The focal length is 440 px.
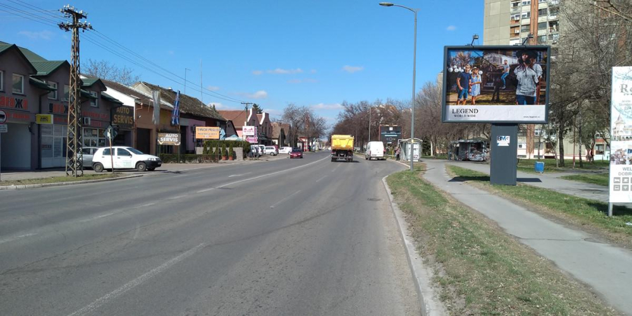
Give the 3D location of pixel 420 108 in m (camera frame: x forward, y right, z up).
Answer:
(62.03, 14.70, 6.97)

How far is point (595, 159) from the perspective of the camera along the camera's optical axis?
74250 millimetres

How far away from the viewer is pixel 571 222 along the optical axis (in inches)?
390

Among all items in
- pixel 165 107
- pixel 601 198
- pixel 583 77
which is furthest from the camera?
pixel 165 107

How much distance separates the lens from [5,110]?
80.8 ft

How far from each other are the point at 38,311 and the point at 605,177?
28.7m

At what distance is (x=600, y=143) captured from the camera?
255ft

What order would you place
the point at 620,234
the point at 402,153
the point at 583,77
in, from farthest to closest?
1. the point at 402,153
2. the point at 583,77
3. the point at 620,234

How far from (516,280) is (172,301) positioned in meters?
3.97

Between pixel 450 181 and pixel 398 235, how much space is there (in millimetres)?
13622

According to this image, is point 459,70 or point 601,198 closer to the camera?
point 601,198

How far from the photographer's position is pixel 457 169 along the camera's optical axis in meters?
31.3

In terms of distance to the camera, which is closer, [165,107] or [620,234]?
[620,234]

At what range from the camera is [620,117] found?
1003 cm

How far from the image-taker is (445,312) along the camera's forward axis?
4527 millimetres

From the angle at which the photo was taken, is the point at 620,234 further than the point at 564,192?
No

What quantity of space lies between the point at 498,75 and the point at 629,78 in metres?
9.33

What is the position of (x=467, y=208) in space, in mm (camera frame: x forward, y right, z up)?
(12133, 4178, -1399)

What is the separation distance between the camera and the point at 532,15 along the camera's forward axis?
69.6 m

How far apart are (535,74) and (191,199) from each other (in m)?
15.1

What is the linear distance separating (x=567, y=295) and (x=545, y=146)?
265 ft

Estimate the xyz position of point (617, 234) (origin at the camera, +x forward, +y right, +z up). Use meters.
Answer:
(8.31, 5.68, -1.45)

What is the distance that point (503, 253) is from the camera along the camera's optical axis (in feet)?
21.4
